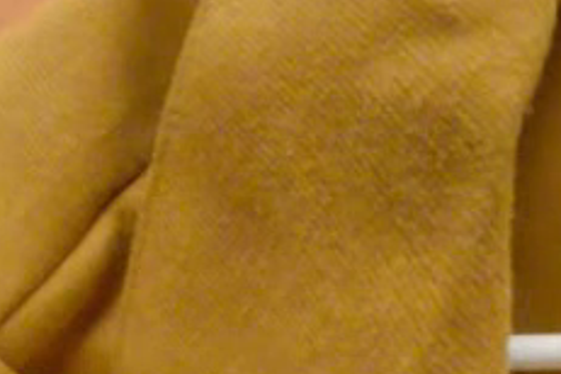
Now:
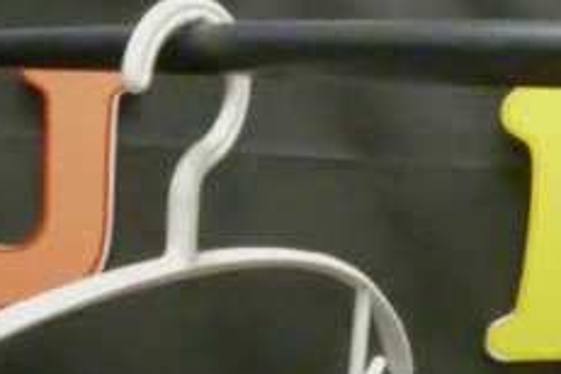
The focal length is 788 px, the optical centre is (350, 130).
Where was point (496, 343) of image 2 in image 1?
hidden
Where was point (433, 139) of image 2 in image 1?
hidden
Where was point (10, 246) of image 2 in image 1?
hidden
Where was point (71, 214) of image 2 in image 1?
hidden
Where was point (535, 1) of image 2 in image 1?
out of view
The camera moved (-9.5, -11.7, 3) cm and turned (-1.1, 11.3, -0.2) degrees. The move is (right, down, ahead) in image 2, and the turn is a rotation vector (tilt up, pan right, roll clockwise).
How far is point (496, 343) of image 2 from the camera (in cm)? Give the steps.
Match in image 1: hidden, so can't triangulate
Depth ≈ 66.1 cm
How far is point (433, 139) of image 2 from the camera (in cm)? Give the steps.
Match in image 1: hidden, so can't triangulate
Depth ≈ 66.2 cm
